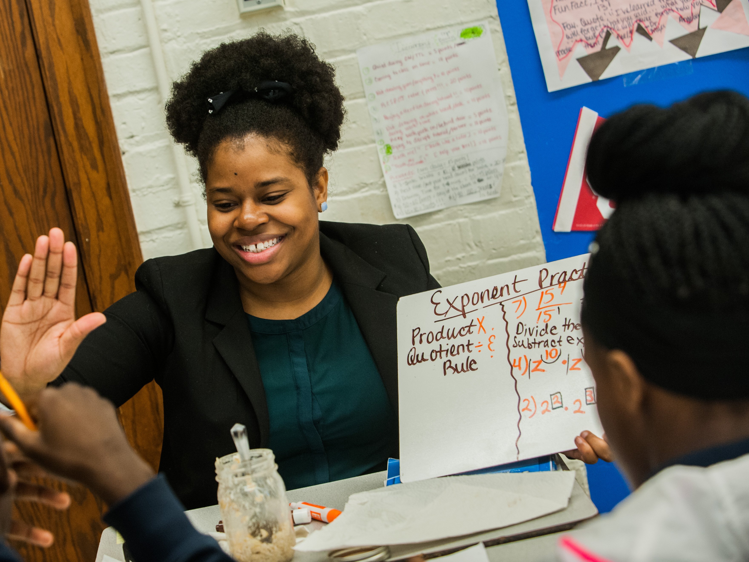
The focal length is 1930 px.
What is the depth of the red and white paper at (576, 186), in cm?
243.5
